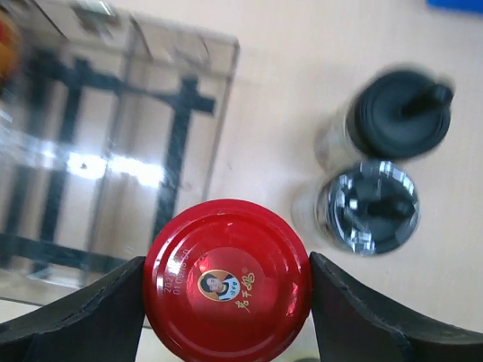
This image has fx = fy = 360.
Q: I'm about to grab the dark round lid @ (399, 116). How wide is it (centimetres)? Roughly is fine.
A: Around 6 centimetres
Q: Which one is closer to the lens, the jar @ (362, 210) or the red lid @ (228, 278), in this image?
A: The red lid
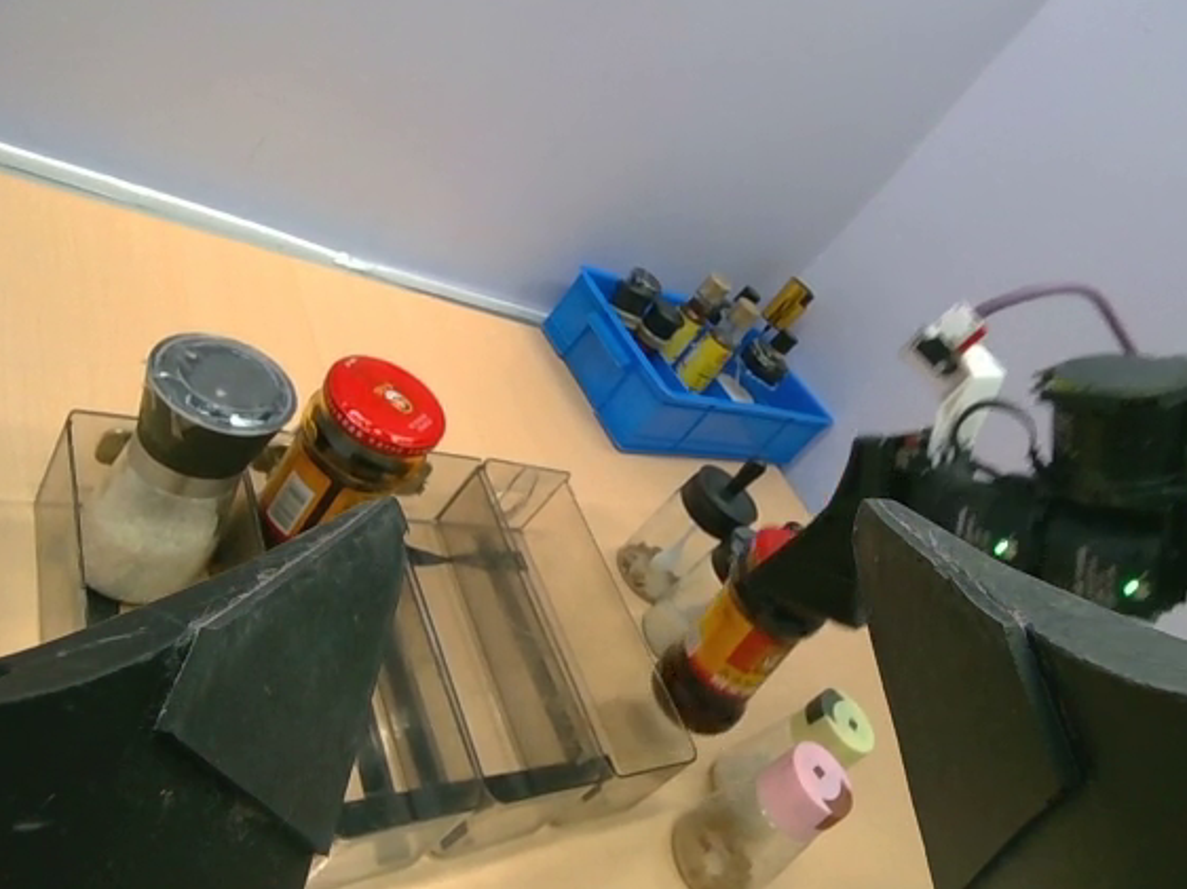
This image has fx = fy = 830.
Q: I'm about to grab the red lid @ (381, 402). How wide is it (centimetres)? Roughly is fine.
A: Around 6 centimetres
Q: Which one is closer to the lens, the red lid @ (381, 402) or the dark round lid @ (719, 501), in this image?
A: The red lid
